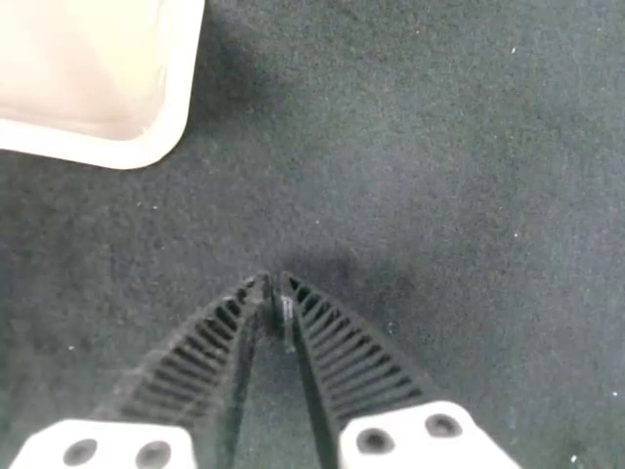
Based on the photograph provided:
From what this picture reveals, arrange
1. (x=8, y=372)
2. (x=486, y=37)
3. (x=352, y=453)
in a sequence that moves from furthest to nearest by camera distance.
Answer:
(x=486, y=37) → (x=8, y=372) → (x=352, y=453)

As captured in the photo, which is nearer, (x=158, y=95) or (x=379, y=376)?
(x=379, y=376)

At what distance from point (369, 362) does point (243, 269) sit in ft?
0.199

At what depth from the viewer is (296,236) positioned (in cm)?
14.4

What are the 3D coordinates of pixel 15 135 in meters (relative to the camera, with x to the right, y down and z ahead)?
(-0.083, -0.027, 0.119)

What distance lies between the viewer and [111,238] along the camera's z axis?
5.16 inches

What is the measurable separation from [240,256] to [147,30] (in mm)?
75

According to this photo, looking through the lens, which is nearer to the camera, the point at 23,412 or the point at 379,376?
the point at 379,376

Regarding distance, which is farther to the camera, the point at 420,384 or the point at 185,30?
the point at 185,30

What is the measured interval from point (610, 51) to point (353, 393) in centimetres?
17.8

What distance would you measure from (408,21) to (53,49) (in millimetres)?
116

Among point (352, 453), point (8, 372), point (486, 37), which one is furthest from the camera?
point (486, 37)

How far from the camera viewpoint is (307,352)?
0.098m

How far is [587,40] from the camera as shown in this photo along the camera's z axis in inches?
6.88

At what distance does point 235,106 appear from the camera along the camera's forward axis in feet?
0.467

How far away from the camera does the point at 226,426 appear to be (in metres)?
0.084

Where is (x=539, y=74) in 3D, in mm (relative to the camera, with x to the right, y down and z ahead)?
(83, -61, 168)

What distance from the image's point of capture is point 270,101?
0.476ft

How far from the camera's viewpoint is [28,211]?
0.415 ft

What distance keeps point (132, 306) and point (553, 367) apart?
146 millimetres

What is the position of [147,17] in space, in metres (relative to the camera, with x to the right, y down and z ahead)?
(-0.054, -0.067, 0.136)

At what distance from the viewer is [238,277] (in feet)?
0.454
